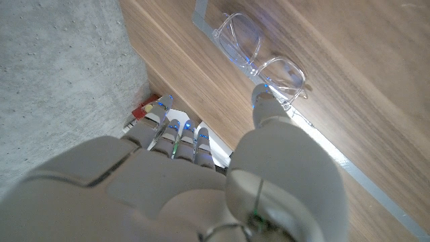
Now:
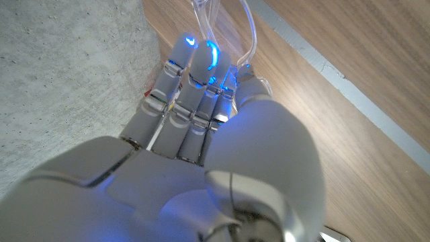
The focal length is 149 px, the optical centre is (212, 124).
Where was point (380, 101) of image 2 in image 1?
[343, 148]
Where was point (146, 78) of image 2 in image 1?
[133, 97]
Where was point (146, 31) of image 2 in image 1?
[132, 55]
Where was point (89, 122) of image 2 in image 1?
[73, 144]
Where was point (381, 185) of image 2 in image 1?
[352, 214]
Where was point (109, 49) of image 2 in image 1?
[94, 75]
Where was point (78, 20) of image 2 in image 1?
[60, 53]
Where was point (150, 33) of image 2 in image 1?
[136, 57]
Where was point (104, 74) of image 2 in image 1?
[88, 99]
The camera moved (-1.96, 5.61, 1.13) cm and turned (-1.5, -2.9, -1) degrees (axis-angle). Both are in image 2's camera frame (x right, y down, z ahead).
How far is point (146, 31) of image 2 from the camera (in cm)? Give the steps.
Match in image 1: (132, 55)
Lens distortion: small, but non-square pixels can throw off triangulation
Depth by eye: about 49.7 cm
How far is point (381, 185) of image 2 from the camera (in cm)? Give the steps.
Match in image 1: (352, 214)
Lens distortion: small, but non-square pixels can throw off triangulation
Depth by eye: about 26.0 cm
